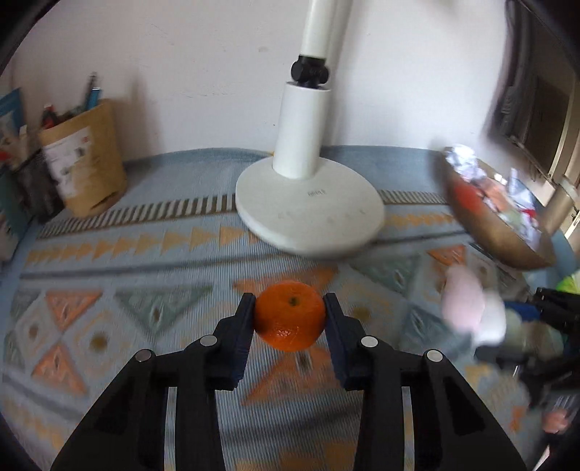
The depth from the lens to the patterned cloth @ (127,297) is 0.142 m.
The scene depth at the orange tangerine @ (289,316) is 0.098 m.
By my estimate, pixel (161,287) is 0.153 m from the camera.
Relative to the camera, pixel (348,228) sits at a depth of 0.200 m.
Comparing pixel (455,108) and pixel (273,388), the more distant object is pixel (455,108).
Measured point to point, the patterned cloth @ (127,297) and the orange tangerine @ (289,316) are 0.137 m apart.
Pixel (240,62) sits 0.195 m from the camera.
